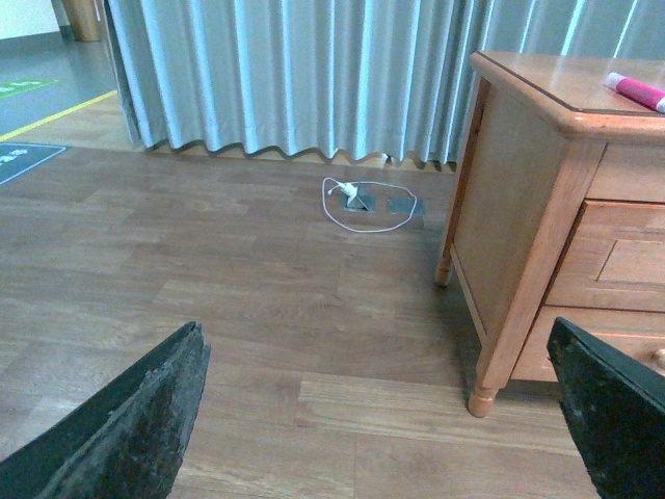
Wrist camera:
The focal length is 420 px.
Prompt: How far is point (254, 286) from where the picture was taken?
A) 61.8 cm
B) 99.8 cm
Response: B

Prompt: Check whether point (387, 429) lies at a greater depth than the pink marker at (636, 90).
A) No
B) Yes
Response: B

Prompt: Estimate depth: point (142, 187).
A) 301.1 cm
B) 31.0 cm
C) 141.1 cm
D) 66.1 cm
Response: C

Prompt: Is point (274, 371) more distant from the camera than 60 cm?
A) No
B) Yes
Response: B

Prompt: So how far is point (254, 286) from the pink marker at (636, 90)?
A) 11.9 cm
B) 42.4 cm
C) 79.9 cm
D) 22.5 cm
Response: C

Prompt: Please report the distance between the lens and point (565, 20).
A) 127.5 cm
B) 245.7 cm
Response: A

